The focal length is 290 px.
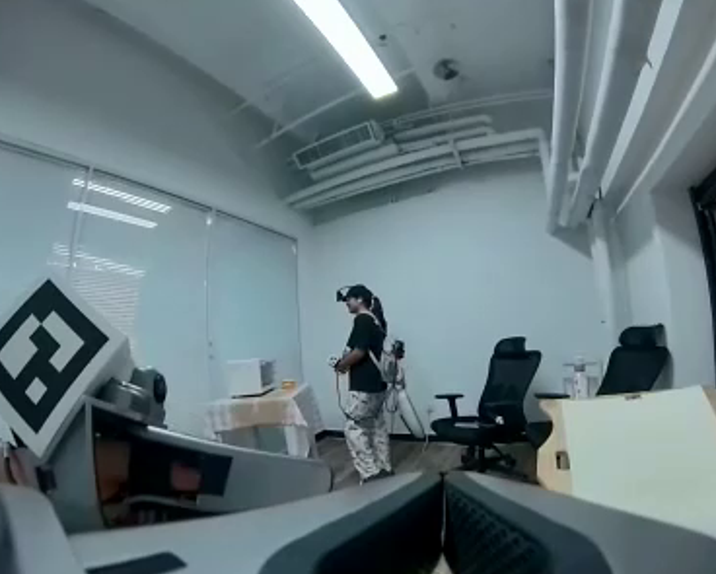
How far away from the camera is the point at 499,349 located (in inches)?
82.76

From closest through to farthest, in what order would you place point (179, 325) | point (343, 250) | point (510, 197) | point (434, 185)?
point (179, 325) → point (510, 197) → point (434, 185) → point (343, 250)

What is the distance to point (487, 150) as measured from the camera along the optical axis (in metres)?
2.442

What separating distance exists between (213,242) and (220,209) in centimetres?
31.6

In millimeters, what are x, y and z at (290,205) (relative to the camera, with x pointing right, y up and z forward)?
(-778, 926, 3453)

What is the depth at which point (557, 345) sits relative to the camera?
209.6cm

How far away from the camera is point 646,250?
122.4cm

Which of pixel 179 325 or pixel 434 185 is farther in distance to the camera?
pixel 434 185

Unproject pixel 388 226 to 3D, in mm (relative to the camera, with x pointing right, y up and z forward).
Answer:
(308, 650, 3178)

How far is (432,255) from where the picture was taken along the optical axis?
2.855 m

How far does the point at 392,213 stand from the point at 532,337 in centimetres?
193.3

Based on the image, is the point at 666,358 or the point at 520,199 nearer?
the point at 666,358

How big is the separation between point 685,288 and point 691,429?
1.295 meters

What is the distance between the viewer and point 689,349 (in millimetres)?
872

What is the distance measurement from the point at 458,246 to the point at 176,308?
2490 mm

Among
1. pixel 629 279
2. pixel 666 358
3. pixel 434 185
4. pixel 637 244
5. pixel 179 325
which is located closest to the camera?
pixel 666 358

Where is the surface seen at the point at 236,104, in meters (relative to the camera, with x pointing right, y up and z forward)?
(-1.307, 1.846, 2.875)

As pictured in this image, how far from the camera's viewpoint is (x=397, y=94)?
2.544m

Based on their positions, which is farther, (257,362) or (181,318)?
(181,318)

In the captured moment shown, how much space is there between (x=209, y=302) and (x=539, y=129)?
317.4 centimetres

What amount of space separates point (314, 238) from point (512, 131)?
8.118ft

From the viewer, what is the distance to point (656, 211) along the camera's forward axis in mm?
1070

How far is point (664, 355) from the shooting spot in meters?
0.965
